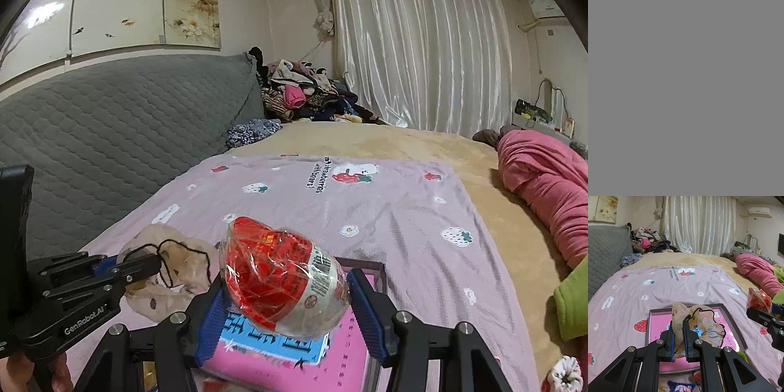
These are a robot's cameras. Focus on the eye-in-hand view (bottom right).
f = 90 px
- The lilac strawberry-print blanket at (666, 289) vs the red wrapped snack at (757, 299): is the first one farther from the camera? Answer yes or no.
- Yes.
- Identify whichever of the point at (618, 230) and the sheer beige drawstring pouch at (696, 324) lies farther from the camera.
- The point at (618, 230).
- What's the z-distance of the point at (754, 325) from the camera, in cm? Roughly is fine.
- About 32 centimeters.
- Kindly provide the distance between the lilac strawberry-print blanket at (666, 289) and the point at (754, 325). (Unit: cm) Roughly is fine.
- About 47 centimeters.
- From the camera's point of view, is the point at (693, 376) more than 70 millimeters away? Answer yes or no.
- Yes.
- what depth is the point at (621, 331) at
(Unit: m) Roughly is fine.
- About 0.26 meters.
